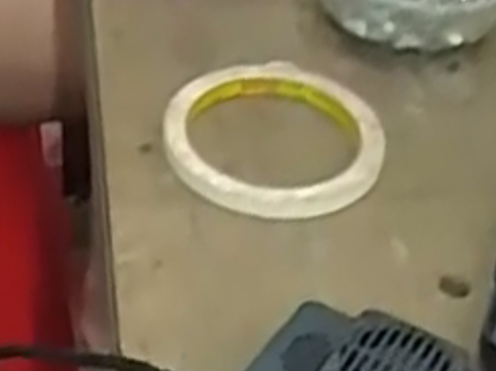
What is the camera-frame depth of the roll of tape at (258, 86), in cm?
55.1
